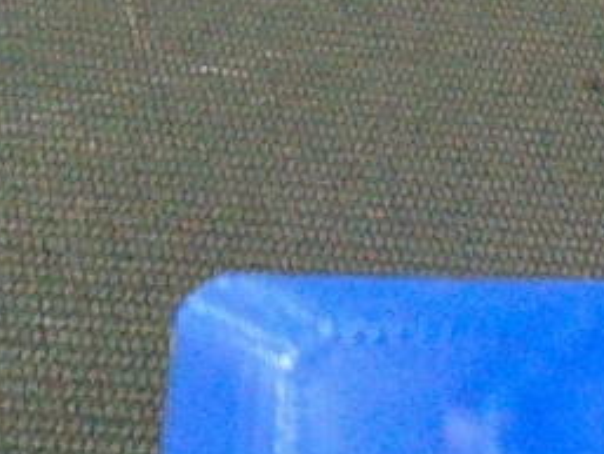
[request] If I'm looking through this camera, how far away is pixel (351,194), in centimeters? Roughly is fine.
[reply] 15
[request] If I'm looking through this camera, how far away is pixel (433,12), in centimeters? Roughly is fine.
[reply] 17
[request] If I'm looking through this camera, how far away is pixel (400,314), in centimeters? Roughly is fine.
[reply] 6
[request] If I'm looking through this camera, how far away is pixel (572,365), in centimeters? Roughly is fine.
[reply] 6
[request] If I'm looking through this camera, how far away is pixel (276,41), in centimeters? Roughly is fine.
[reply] 17
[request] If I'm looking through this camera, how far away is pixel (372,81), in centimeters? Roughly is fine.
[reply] 16
